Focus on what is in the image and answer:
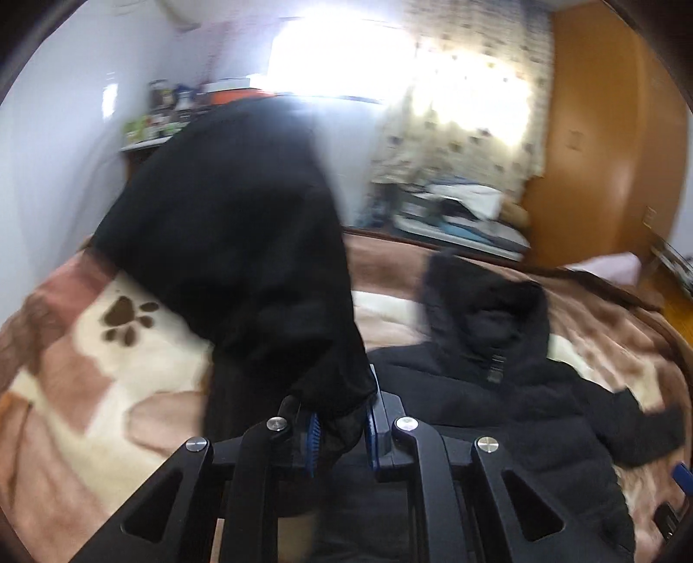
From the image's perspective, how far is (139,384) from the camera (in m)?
0.265

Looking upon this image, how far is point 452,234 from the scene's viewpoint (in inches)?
42.78

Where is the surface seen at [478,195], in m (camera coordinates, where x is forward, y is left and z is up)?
(1.092, -0.647, 0.515)

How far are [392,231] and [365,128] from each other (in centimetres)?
57.6

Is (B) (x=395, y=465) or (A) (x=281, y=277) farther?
(A) (x=281, y=277)

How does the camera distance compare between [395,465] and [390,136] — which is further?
[390,136]

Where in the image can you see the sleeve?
(242,225)

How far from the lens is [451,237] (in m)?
1.073

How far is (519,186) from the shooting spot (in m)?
1.122

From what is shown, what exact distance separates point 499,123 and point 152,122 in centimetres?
183.0

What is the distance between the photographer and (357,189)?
136.6 centimetres

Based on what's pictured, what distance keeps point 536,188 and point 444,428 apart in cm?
140.0

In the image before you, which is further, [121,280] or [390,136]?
[390,136]

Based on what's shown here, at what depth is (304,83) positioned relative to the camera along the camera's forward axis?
1.051 meters

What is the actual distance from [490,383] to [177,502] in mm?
389

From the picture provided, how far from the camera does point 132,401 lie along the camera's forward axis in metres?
0.244

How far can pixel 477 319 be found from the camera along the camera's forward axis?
437 millimetres

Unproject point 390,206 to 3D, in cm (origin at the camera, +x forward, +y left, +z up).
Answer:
(123.2, -22.8, 46.6)
